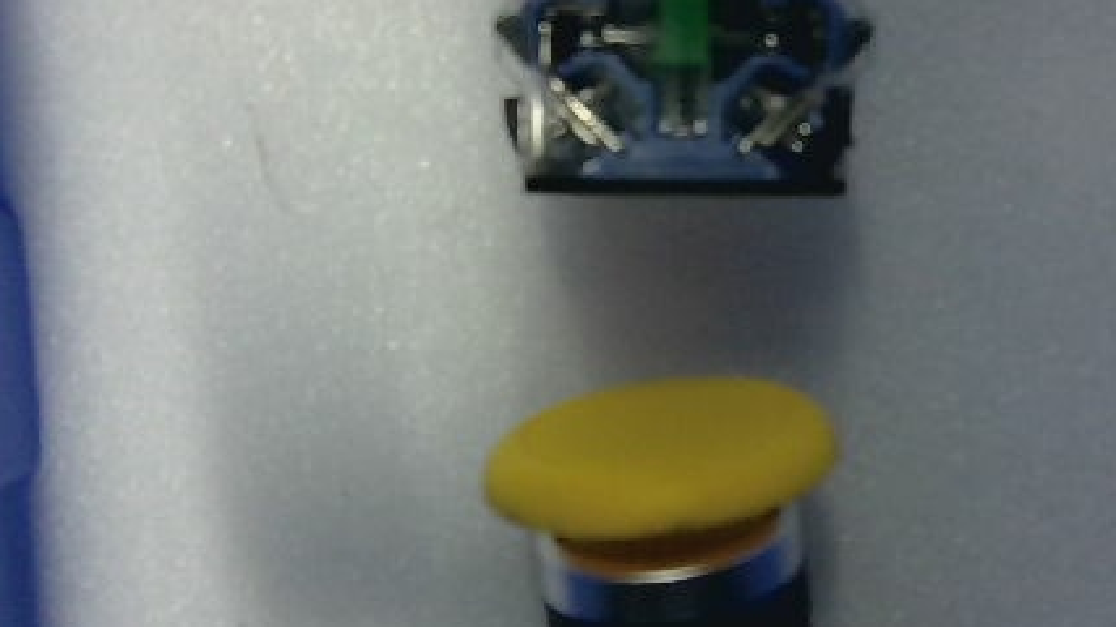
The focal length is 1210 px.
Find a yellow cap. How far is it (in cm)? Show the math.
Position in the image: (662, 455)
Opposite edges: (488, 483), (832, 434)
Size in pixels = sqrt((832 - 488)**2 + (483 - 434)**2) = 347 px
Real size ~ 4.1 cm
Depth = focal length * real size / size in pixels = 1210 * 4.1 / 347 = 14.3 cm
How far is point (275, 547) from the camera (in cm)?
15.4
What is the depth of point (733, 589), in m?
0.128
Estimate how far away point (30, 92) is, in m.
0.146
